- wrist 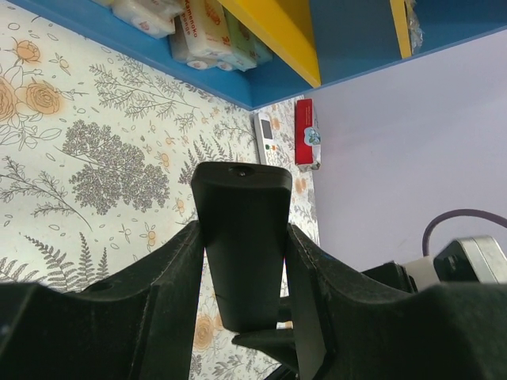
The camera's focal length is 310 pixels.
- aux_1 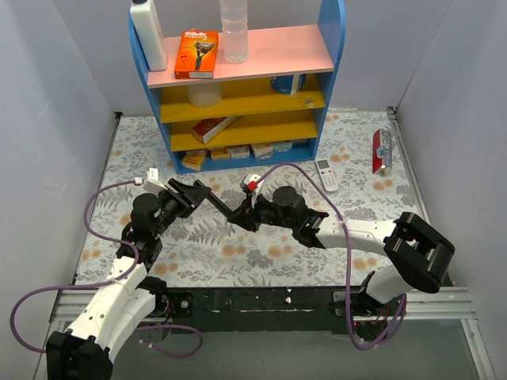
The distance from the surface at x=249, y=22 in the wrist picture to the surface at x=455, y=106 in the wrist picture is 64.7 cm.
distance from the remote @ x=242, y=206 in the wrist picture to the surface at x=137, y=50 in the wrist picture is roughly 30.9 cm
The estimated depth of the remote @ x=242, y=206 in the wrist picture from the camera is 11.7 cm.
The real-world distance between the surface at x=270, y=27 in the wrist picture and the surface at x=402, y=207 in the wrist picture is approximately 60.0 cm.
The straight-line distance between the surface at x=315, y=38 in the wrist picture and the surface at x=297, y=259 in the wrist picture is 49.8 cm.
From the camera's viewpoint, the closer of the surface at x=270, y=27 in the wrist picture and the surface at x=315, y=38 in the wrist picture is the surface at x=270, y=27 in the wrist picture.
